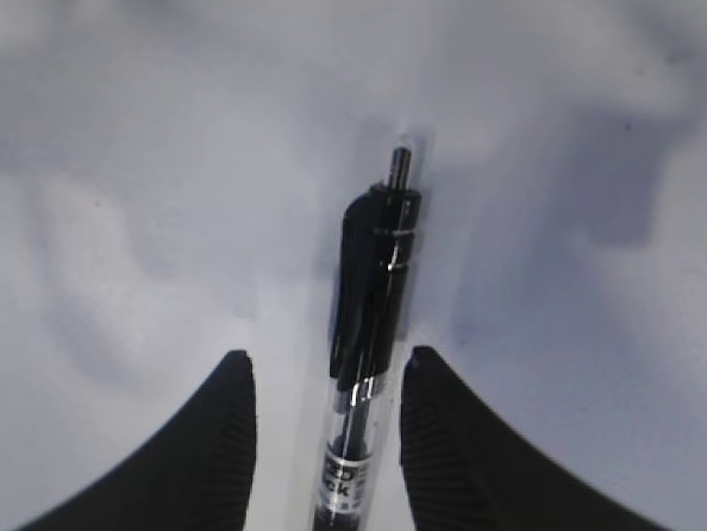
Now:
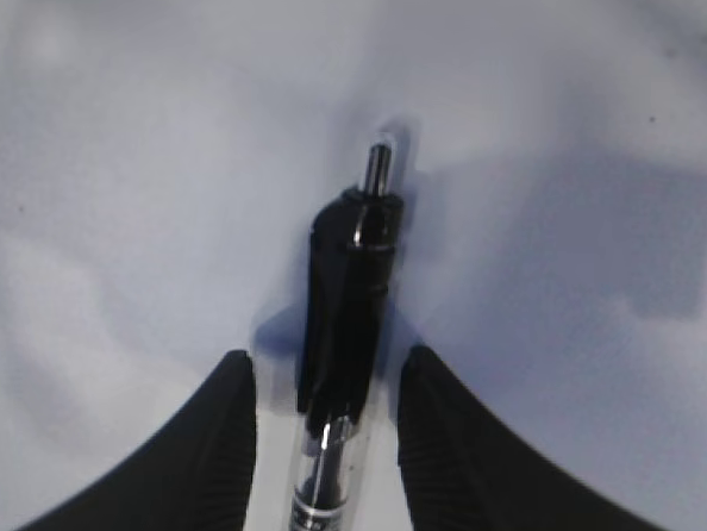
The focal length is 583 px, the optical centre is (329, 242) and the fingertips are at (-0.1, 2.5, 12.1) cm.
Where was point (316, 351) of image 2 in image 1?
[345, 323]
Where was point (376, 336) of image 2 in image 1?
[399, 306]
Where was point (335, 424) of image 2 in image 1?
[362, 384]
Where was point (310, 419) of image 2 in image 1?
[340, 381]
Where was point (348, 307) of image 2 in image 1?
[374, 282]
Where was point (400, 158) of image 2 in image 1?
[418, 159]
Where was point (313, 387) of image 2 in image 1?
[344, 352]
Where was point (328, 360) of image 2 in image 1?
[357, 328]
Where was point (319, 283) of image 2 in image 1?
[350, 264]
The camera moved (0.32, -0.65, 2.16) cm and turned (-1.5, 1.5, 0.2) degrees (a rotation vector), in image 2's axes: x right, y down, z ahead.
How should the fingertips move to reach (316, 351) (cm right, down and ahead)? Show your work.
Match in image 1: (345, 323)
Lens distortion: small
Corrected for the turn = (345, 323) rotated by (1.5, -1.5, -0.2) degrees = (330, 307)
Disparity in y = 307 - 351 = -44 px
Pixels from centre = 307 - 242 = 65 px
Depth = (focal length * move down - pixels from centre * move ahead) / disparity = (583 * (-0.65) - 65 * 2.16) / (-44) = (-378.95 - 140.4) / (-44) = -519.35 / (-44) = 11.8 cm
Right of the camera = (x - centre x) * depth / focal length = (316 - 329) * 11.8 / 583 = -0.3 cm
Down from the camera = (y - centre y) * depth / focal length = (351 - 242) * 11.8 / 583 = 2.2 cm
Offset = (right, down, depth) - fingertips = (-0.3, 2.2, 11.8) - (-0.1, 2.5, 12.1) = (-0.2, -0.3, -0.3) cm
If I closed now, would that point be between the fingertips? yes
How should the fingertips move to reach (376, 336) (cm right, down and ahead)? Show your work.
Match in image 1: (399, 306)
Lens distortion: small
Corrected for the turn = (399, 306) rotated by (1.5, -1.5, -0.2) degrees = (384, 290)
Disparity in y = 290 - 336 = -46 px
Pixels from centre = 290 - 242 = 48 px
Depth = (focal length * move down - pixels from centre * move ahead) / disparity = (583 * (-0.65) - 48 * 2.16) / (-46) = (-378.95 - 103.68) / (-46) = -482.63 / (-46) = 10.5 cm
Right of the camera = (x - centre x) * depth / focal length = (376 - 329) * 10.5 / 583 = 0.8 cm
Down from the camera = (y - centre y) * depth / focal length = (336 - 242) * 10.5 / 583 = 1.7 cm
Offset = (right, down, depth) - fingertips = (0.8, 1.7, 10.5) - (-0.1, 2.5, 12.1) = (0.9, -0.8, -1.6) cm
If I closed now, would that point be between the fingertips? maybe
